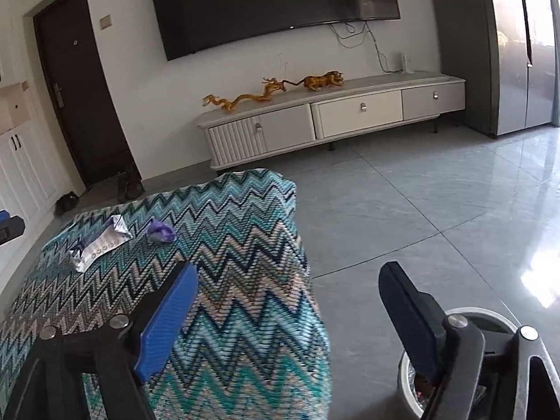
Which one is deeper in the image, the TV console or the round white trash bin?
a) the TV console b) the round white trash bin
a) the TV console
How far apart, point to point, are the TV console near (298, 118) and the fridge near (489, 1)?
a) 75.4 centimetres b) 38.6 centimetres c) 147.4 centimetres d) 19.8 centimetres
c) 147.4 centimetres
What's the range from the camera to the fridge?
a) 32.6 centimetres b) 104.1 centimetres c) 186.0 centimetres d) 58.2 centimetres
b) 104.1 centimetres
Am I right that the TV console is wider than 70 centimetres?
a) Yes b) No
b) No
